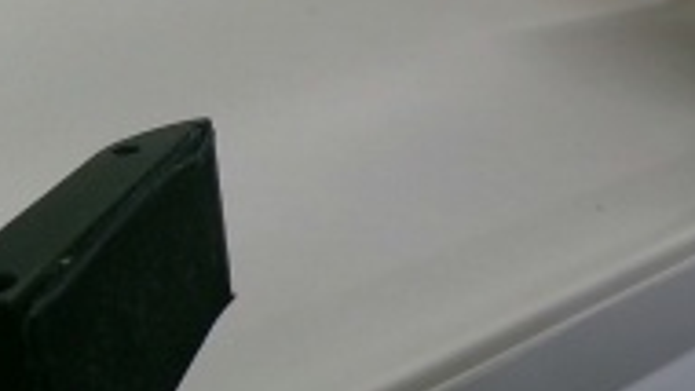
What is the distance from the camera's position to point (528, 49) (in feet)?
0.794

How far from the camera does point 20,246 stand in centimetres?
7.6

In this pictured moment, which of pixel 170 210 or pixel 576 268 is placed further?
pixel 576 268

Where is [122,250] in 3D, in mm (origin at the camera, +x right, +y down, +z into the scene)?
(-21, 5, 81)

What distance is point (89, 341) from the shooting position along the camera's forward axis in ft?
0.250

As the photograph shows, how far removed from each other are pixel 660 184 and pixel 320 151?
0.294 ft

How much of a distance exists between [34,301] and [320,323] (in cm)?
10.6

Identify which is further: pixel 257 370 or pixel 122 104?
pixel 122 104

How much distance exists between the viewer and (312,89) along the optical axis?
0.227 m

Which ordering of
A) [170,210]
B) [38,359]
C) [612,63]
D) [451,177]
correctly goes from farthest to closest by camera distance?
[612,63] > [451,177] > [170,210] > [38,359]

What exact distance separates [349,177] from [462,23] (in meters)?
0.079

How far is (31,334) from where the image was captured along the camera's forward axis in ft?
0.226

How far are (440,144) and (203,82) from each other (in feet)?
0.224

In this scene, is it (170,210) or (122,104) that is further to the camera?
(122,104)

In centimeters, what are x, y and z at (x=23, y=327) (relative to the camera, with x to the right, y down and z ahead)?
(-2.5, 1.0, 6.9)

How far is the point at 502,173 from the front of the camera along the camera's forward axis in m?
0.204

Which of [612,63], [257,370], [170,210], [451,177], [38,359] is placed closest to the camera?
[38,359]

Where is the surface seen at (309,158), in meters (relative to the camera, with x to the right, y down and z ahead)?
(-0.009, -0.010, 0.207)

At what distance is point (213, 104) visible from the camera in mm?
222

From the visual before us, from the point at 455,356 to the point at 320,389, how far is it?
0.124 ft

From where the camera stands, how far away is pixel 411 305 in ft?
0.574

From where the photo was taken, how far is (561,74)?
233 mm

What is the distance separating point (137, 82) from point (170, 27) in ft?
0.091
